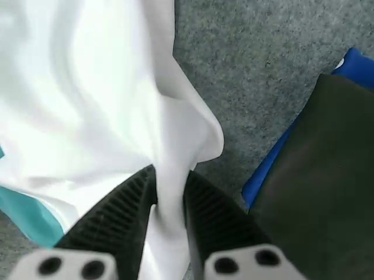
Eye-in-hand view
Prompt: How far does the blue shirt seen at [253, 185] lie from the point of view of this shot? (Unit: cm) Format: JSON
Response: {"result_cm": 20.4}

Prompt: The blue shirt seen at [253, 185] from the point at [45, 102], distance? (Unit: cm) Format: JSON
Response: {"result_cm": 16.2}

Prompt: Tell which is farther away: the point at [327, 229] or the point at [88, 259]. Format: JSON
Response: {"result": "point at [327, 229]"}

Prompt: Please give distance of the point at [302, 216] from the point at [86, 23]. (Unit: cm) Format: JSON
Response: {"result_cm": 19.6}

